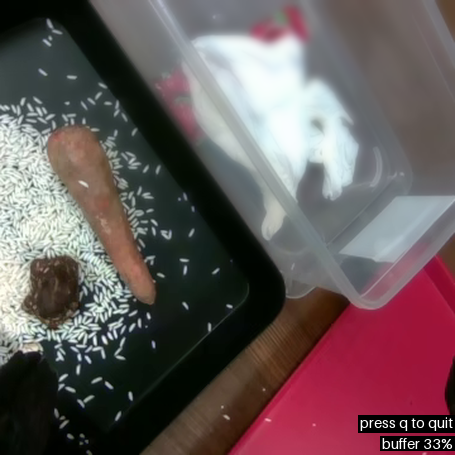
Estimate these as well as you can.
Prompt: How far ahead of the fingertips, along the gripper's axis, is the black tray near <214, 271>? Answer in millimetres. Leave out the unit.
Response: 199

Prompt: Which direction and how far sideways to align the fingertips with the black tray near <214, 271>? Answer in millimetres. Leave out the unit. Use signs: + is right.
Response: -28

